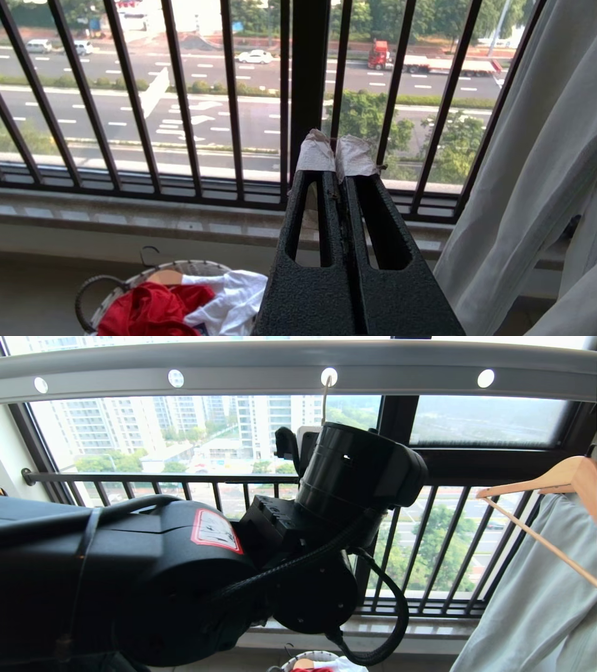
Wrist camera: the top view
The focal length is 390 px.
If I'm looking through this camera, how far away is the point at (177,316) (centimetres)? 86.9
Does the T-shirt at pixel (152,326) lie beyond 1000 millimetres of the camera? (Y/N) N
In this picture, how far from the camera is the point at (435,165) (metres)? 1.129
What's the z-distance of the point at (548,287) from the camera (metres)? 1.245
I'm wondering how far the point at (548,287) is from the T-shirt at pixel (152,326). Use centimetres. 116.4
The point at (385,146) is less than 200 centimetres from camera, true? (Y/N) Y
